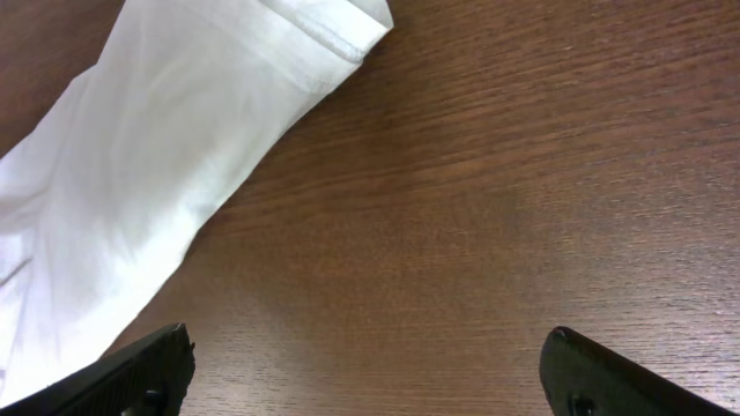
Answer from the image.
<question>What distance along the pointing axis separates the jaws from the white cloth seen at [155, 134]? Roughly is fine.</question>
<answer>5 inches</answer>
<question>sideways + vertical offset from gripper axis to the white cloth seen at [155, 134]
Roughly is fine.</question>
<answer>5 inches to the left, then 1 inch up</answer>
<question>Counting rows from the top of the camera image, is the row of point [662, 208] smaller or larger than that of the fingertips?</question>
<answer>smaller</answer>
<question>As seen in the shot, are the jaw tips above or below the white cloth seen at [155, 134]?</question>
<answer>below</answer>
